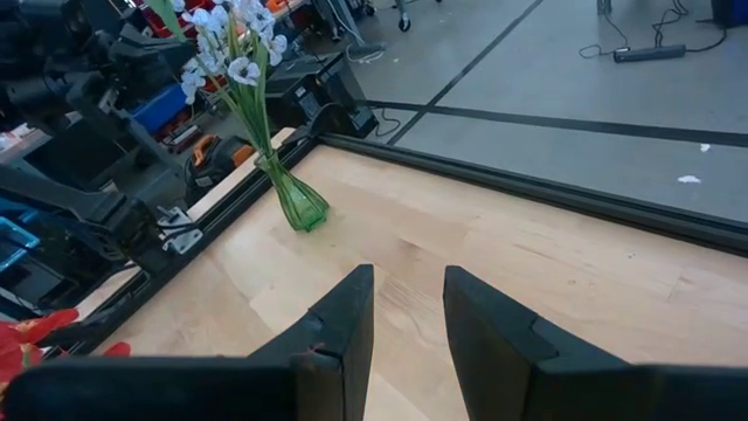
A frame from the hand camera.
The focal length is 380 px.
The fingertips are 24.8cm off the table.
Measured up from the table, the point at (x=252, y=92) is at 21.0cm.
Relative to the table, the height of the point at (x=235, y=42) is 26.8cm.
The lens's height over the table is 33.2cm.
